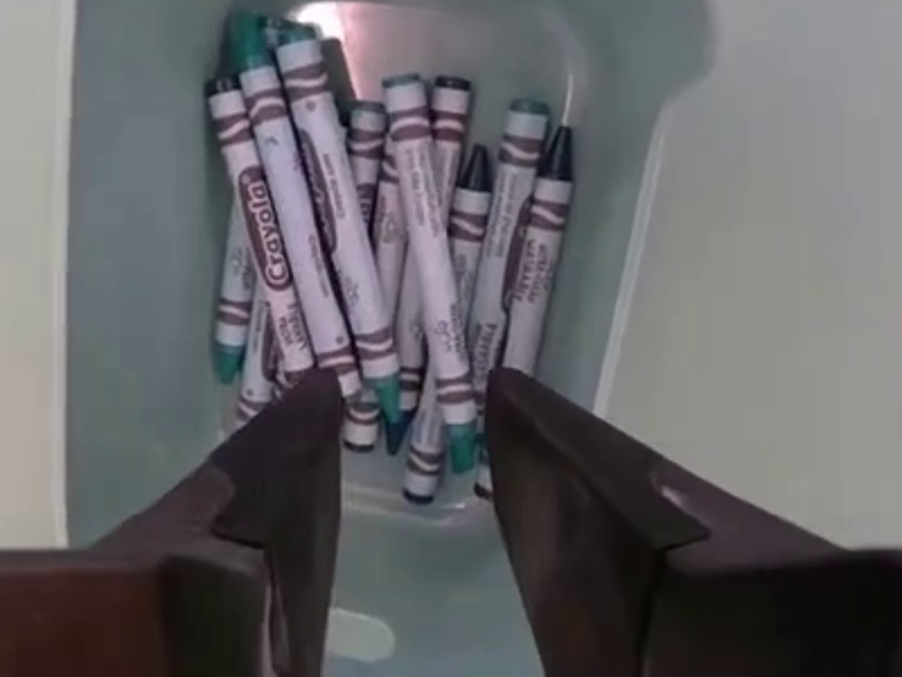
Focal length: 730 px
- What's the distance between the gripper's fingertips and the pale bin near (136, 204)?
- About 2.7 in straight-line.
